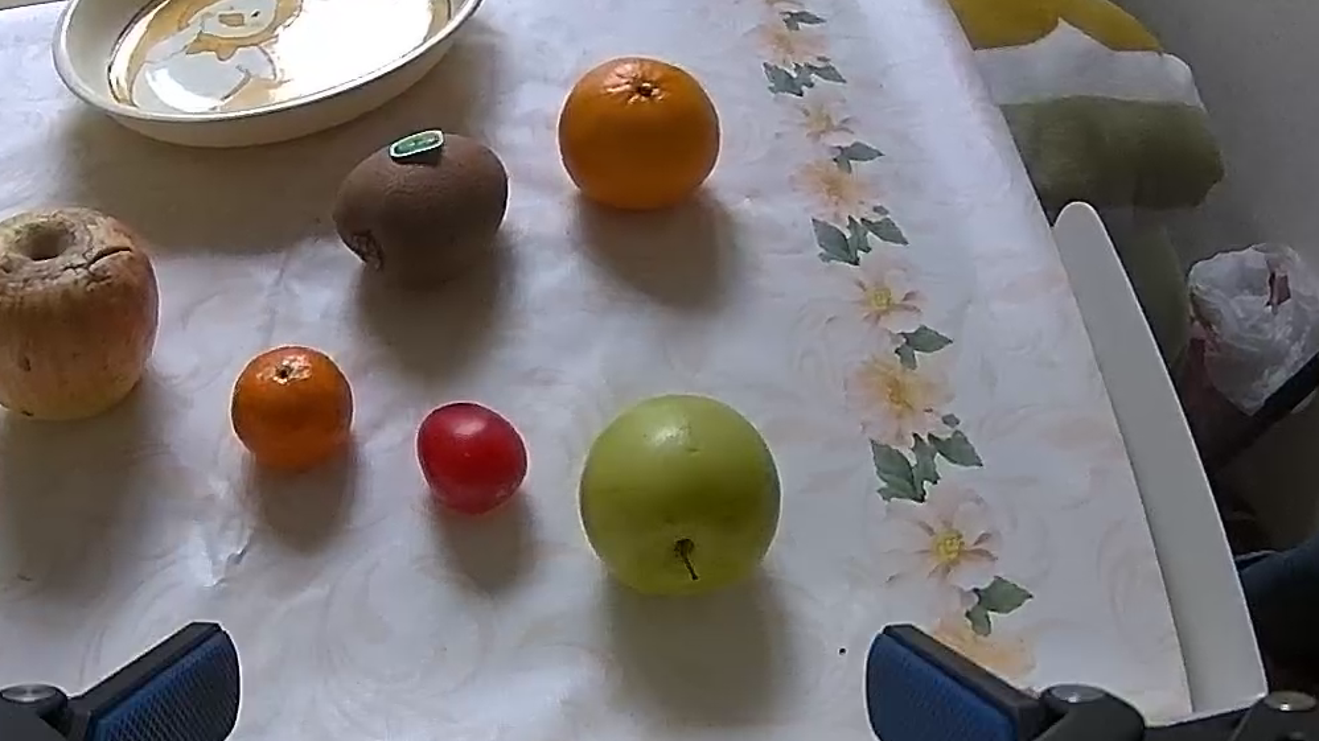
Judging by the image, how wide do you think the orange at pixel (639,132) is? About 57mm.
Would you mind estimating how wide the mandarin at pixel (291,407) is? About 36mm.
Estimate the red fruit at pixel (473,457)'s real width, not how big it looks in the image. About 29mm.
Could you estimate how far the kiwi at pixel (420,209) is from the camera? About 307mm.
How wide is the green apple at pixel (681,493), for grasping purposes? About 52mm.
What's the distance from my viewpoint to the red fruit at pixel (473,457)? About 271mm.
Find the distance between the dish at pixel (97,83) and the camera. About 378mm.
